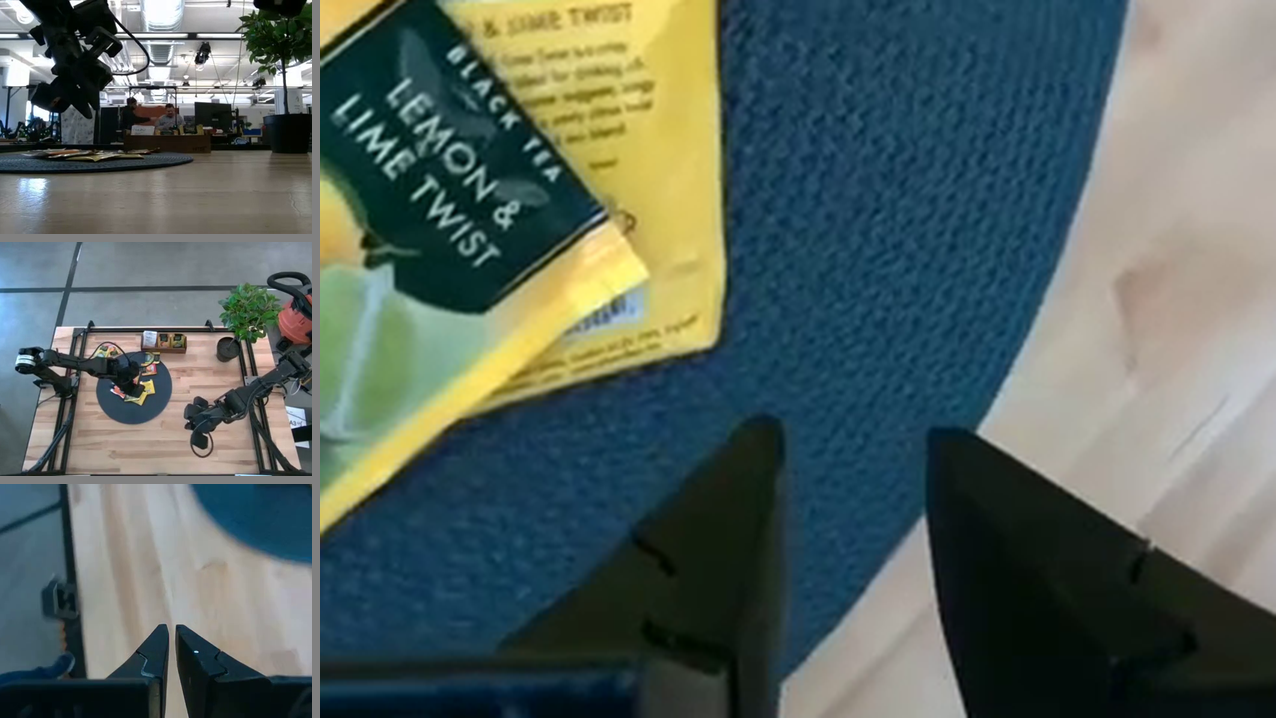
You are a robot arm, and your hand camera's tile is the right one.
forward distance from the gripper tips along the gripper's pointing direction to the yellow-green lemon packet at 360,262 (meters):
0.030
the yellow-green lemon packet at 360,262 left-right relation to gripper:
left
